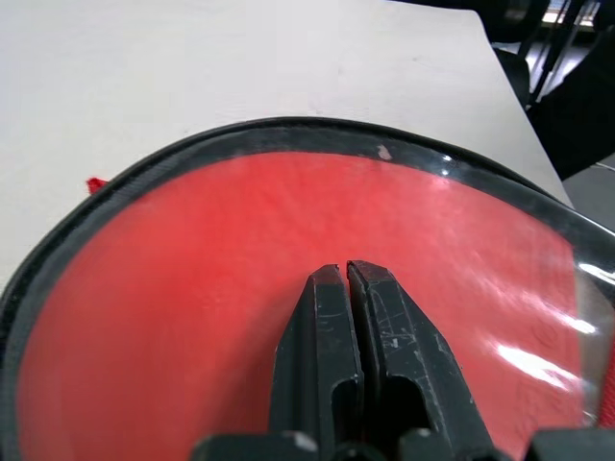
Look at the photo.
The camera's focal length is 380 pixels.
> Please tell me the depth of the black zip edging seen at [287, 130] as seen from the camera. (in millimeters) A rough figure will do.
~156 mm.
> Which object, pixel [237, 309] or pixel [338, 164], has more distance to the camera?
Pixel [338, 164].
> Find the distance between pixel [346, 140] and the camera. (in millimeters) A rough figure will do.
~157 mm.
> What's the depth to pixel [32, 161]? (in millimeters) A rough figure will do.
~158 mm.
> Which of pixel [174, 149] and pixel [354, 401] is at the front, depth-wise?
Pixel [354, 401].
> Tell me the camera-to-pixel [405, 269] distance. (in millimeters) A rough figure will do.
~125 mm.
